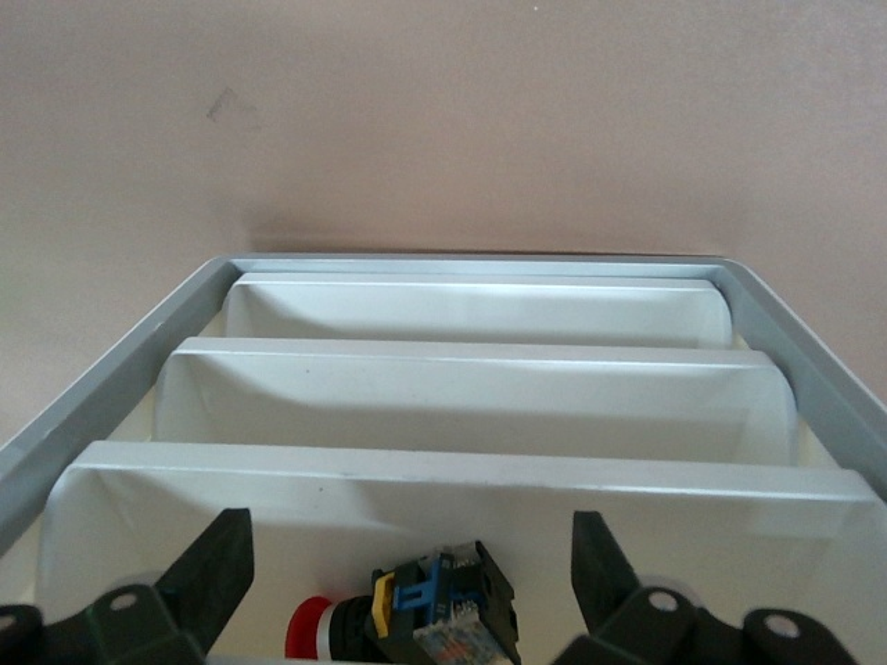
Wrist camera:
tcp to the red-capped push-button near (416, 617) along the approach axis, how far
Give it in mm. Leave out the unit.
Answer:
10
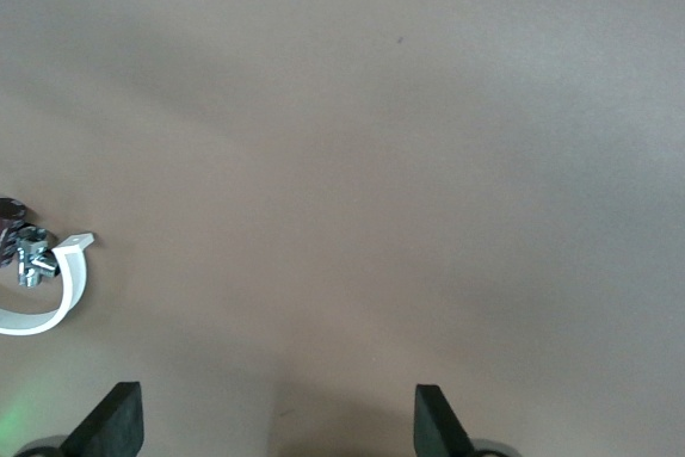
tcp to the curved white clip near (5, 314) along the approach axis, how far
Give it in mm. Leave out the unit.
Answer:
296
